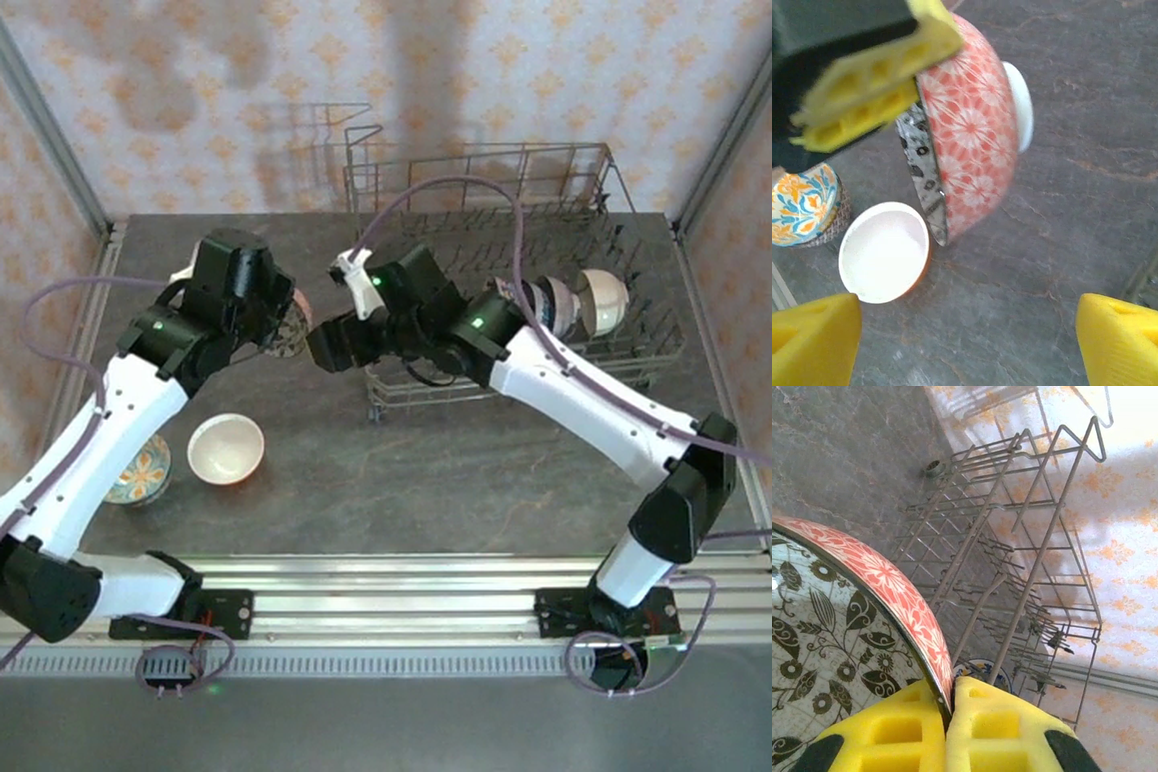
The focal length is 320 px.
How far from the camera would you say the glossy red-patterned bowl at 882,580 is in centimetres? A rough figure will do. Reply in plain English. The glossy red-patterned bowl at 882,580 is at a depth of 8 cm.
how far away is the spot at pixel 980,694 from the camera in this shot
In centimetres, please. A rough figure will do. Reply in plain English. The camera is separated from the spot at pixel 980,694 by 8 cm.
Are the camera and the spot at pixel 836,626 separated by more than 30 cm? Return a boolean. False
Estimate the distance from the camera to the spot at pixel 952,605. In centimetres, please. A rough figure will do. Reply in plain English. The estimated depth of the spot at pixel 952,605 from the camera is 55 cm.
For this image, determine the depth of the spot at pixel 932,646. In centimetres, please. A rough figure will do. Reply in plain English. From where the picture was taken, the spot at pixel 932,646 is about 8 cm away.
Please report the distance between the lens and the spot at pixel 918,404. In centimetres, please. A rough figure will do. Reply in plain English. The estimated depth of the spot at pixel 918,404 from the camera is 48 cm.
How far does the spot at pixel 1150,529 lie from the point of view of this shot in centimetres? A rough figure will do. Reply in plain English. The estimated depth of the spot at pixel 1150,529 from the camera is 50 cm.
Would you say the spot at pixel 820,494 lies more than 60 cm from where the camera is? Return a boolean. False
